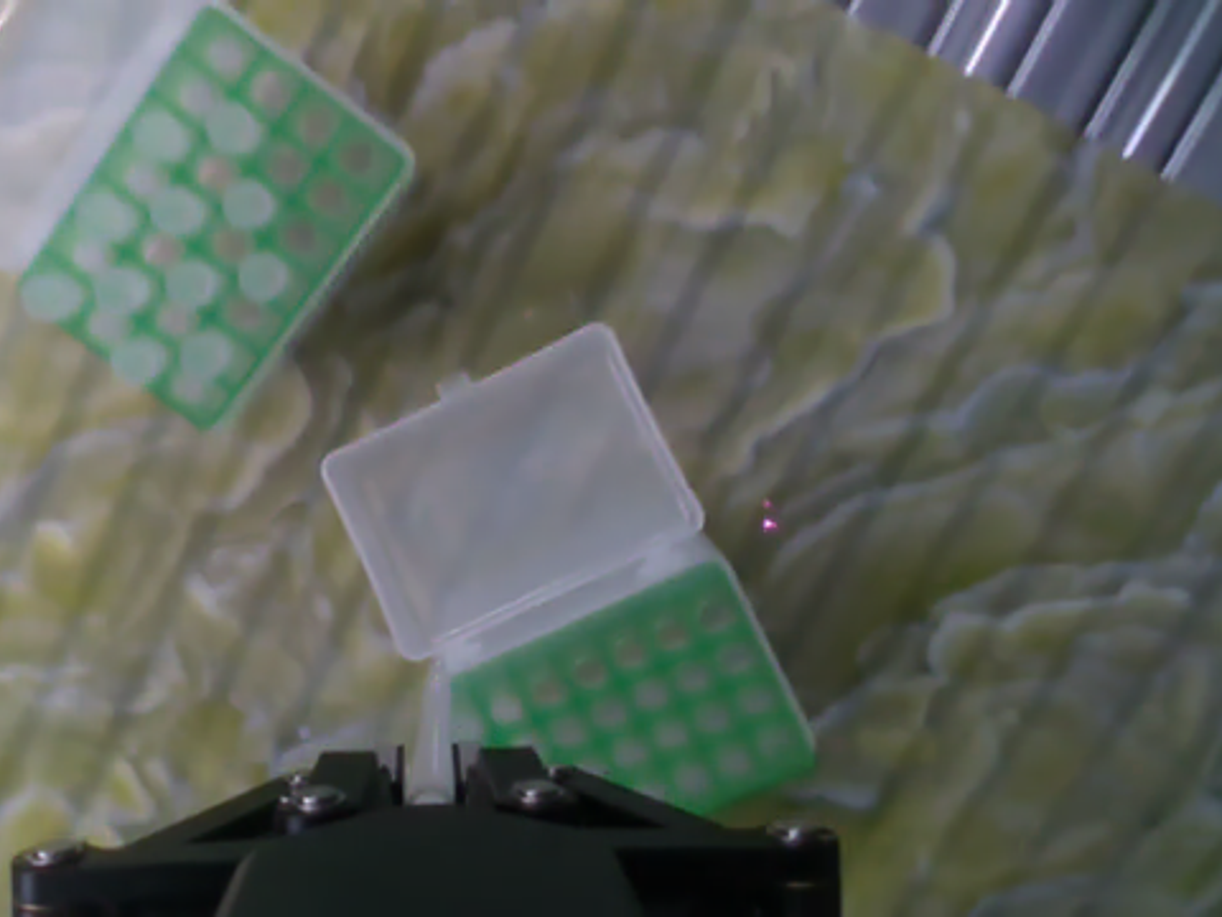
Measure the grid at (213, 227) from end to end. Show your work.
Actual size ≈ 12.2 cm
Edge pixels: (114, 370), (317, 79)
Size in pixels = √((317 - 114)² + (370 - 79)²) = 355 px
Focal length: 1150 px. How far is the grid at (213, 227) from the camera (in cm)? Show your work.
Depth = focal length · actual size / size in pixels = 1150 · 12.2 / 355 = 39.5 cm
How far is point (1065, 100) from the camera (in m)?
0.503
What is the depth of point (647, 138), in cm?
51.2
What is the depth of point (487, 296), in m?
0.530
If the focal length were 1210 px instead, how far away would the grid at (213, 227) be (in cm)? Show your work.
Depth = focal length · actual size / size in pixels = 1210 · 12.2 / 355 = 41.6 cm
